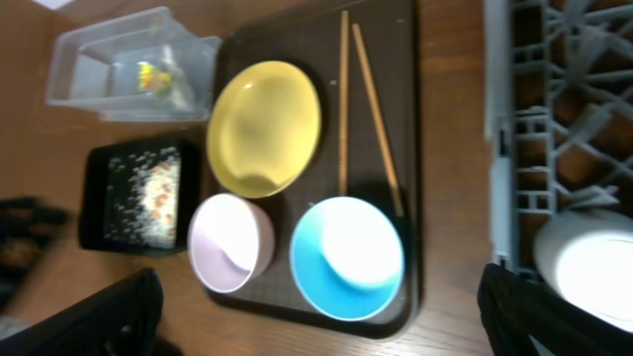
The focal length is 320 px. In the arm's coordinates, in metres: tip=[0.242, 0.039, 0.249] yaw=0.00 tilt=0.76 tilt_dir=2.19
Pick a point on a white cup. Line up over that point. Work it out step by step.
White cup: at (588, 259)
Spot straight below the gripper: (439, 249)
Gap right in the image: about 0.099 m
Gap up in the image: about 0.002 m
Image right, in the arm's axes = (cos(yaw), sin(yaw)) = (cos(0.00), sin(0.00)) = (1.000, 0.000)
Image up, in the arm's axes = (-sin(yaw), cos(yaw)) = (0.000, 1.000)
Move = gap right * image right + gap up * image up = 0.099 * (1.000, 0.000) + 0.002 * (0.000, 1.000) = (0.099, 0.002) m
Goal = tip + move = (0.242, 0.039) + (0.099, 0.002) = (0.341, 0.041) m
Distance to move = sqrt(0.099^2 + 0.002^2) = 0.099 m
Lined up before the move (within 0.02 m)? 0.099 >= 0.02, so no
